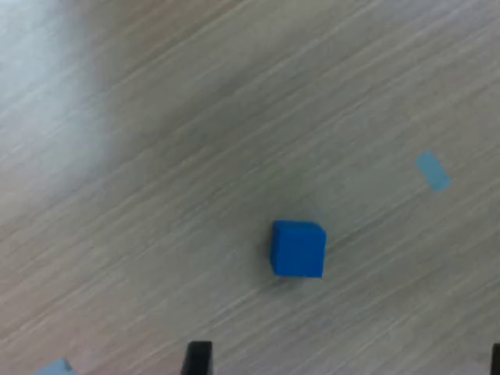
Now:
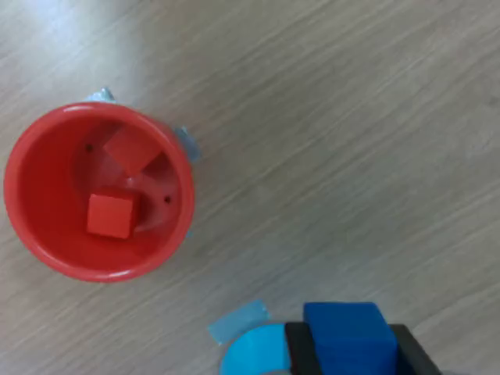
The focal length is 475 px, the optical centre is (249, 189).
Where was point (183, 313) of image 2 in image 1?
out of view
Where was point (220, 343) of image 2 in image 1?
out of view
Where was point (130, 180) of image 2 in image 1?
out of view
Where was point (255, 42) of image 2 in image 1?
[226, 306]
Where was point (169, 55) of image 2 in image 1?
[132, 322]
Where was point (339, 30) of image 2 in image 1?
[316, 292]
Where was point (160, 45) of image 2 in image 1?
[123, 313]
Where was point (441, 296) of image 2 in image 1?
out of view
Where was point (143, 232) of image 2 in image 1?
out of view
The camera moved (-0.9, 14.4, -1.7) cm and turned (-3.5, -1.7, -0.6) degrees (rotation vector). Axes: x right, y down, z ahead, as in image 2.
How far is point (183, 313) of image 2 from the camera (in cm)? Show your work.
In image 1: out of view, so can't triangulate
Estimated depth ≈ 33.9 cm
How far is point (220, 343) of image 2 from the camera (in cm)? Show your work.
In image 1: out of view, so can't triangulate
Estimated depth ≈ 34.5 cm
